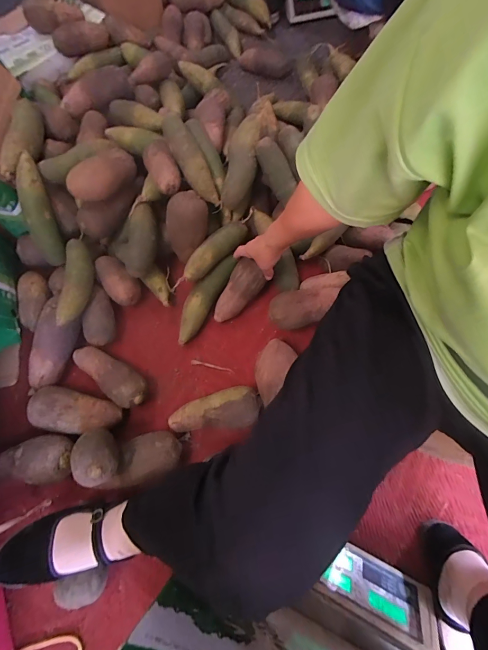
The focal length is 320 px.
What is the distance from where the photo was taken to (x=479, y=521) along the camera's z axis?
0.558m

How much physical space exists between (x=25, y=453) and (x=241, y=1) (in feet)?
4.843

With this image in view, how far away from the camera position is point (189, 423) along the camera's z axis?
23.64 inches

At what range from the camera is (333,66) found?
90.2 cm

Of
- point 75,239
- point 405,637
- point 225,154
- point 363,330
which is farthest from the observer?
point 225,154

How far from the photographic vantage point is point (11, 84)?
0.769 m

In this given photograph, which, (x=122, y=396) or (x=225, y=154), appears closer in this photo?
(x=122, y=396)

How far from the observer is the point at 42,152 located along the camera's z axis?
2.383ft

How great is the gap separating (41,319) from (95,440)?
0.300 m

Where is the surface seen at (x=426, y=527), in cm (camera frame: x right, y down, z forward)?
(30.9, 34.3, 54.1)

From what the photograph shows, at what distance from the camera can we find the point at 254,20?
1108mm

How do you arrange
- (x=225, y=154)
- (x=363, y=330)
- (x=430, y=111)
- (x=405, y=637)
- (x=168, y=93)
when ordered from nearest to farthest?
(x=430, y=111)
(x=363, y=330)
(x=405, y=637)
(x=225, y=154)
(x=168, y=93)

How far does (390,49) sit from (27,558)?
2.317ft

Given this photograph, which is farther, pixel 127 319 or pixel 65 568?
pixel 127 319

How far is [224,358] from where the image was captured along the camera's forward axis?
0.694 meters

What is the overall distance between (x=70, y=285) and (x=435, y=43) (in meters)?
0.660

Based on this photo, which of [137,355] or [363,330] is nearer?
[363,330]

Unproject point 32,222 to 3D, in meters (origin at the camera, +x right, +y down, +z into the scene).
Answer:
(-0.434, -0.210, 0.654)

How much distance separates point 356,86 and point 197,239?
0.489m

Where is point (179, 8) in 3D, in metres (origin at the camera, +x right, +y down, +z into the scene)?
(-0.214, -1.046, 1.053)

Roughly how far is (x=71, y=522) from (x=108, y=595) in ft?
0.594

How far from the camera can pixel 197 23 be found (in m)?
1.052

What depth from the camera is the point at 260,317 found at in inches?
28.27
